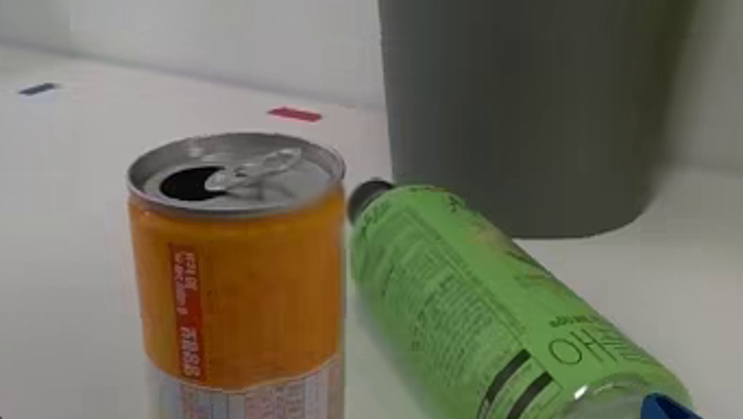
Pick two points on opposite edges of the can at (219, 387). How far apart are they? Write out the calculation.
Actual span ≈ 4.8 cm
Opposite edges: (152, 388), (344, 387)
Apparent span = √((344 − 152)² + (388 − 387)²) = 192 px
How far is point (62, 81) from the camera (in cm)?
80.0
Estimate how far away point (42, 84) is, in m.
0.793
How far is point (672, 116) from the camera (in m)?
0.576
